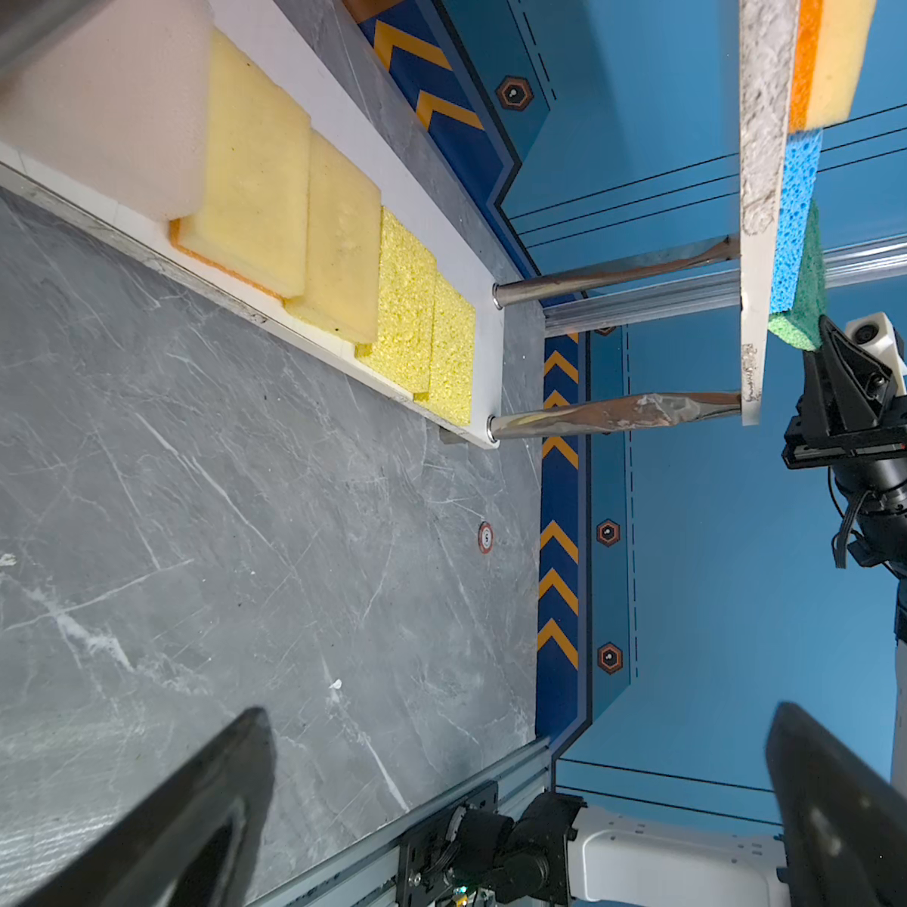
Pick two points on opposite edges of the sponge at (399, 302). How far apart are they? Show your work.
Real size ≈ 12.3 cm
Endpoints: (391, 379), (407, 230)
Apparent size = √((407 − 391)² + (379 − 230)²) = 150 px
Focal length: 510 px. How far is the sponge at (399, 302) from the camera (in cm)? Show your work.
Distance = focal length × real size ÷ apparent size = 510 × 12.3 ÷ 150 = 41.8 cm
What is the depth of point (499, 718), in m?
0.699
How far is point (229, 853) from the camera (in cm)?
8.0
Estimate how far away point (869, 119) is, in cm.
63.2
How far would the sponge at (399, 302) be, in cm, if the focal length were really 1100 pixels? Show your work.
Distance = focal length × real size ÷ apparent size = 1100 × 12.3 ÷ 150 = 90.2 cm
